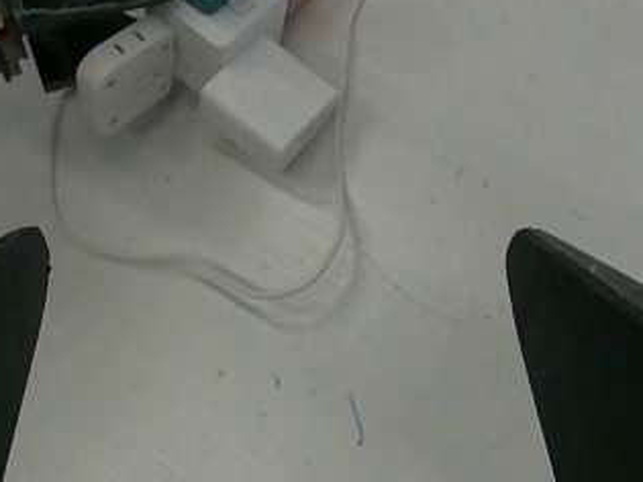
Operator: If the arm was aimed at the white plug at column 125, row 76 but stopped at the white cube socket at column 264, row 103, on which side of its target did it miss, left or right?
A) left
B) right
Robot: B) right
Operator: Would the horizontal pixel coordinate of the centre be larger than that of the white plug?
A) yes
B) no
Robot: A) yes
